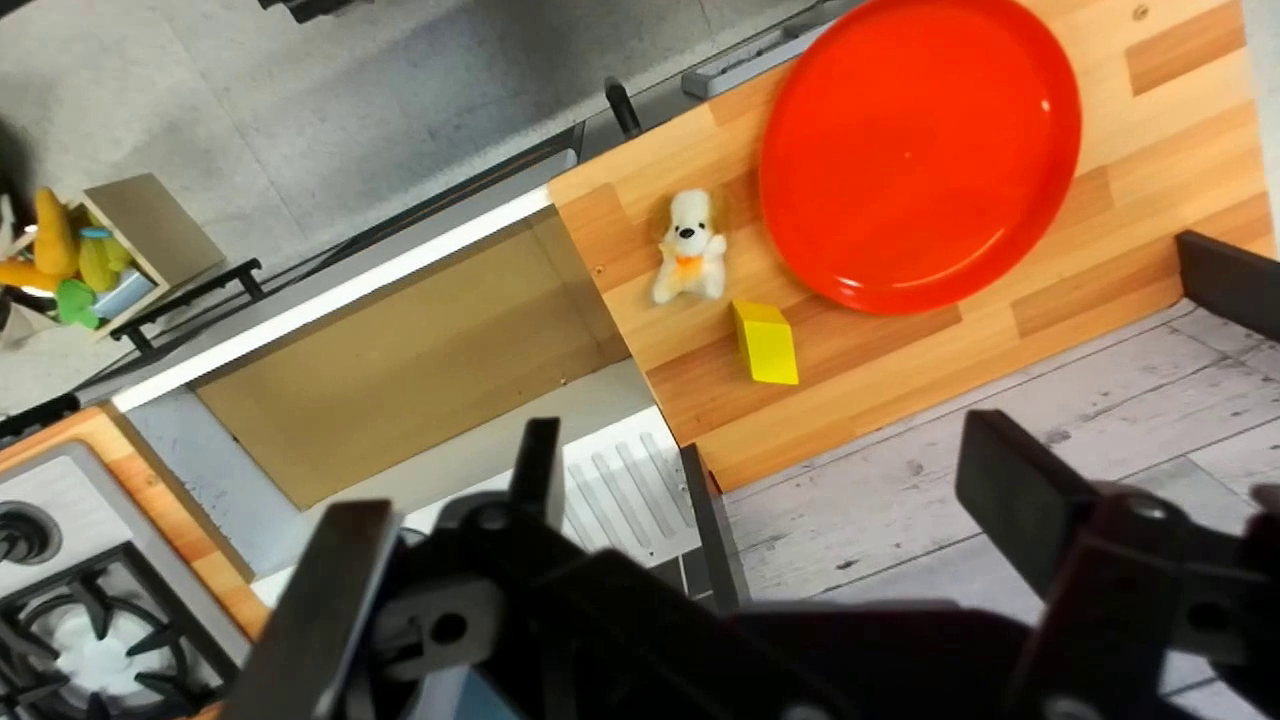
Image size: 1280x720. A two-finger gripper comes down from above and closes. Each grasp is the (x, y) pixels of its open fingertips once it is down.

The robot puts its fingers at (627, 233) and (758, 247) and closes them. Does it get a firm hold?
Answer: Yes

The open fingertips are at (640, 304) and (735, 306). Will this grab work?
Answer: No

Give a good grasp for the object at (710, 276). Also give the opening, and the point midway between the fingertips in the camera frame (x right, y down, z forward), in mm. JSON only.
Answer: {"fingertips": [[642, 240], [742, 253]], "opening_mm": 60, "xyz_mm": [31, -68, 440]}

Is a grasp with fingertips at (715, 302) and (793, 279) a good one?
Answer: No

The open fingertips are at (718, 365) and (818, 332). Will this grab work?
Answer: Yes

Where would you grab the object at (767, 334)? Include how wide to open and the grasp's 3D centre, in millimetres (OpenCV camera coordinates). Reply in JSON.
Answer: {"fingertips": [[725, 345], [804, 331]], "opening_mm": 46, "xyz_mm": [73, -13, 433]}

